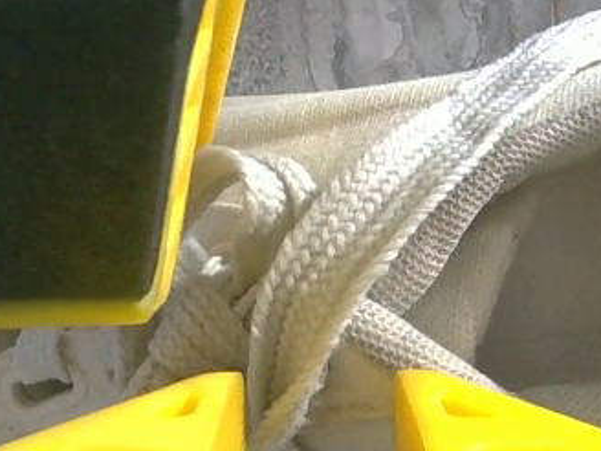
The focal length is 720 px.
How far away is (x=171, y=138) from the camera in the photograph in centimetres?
5.2

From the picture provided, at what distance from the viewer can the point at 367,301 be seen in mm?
100

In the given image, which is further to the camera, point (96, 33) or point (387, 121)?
point (387, 121)

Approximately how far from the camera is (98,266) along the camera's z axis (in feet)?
0.207

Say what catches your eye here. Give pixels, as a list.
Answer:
- flat pale lace (448, 143)

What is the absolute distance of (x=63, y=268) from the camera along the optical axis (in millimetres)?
64

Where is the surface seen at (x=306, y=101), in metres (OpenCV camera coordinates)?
(0.001, -0.024, 0.139)

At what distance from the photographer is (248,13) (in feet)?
0.660

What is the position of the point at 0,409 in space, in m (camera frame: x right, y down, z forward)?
(-0.063, 0.038, 0.157)

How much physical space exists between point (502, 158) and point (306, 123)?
43 millimetres

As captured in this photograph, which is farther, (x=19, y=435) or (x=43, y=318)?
(x=19, y=435)

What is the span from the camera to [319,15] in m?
0.195

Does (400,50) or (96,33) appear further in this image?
(400,50)

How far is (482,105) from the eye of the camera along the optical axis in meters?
0.109

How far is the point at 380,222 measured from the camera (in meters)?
0.098

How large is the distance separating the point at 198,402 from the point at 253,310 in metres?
0.020

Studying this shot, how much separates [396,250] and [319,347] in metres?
0.016
